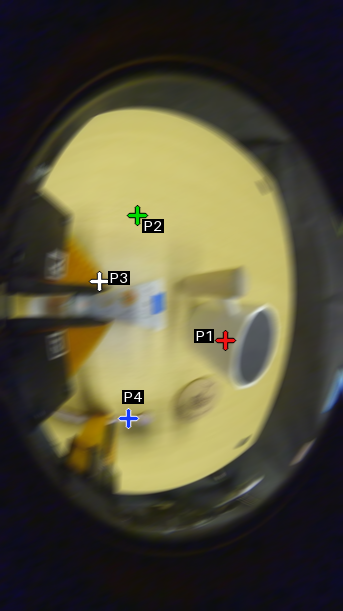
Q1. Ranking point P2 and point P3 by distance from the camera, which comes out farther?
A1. It would be point P2.

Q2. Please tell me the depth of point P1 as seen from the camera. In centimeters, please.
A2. About 11.8 cm from the camera.

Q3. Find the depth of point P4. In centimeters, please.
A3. Its depth is about 18.4 cm.

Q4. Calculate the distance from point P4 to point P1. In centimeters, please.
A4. My estimate is 20.3 cm.

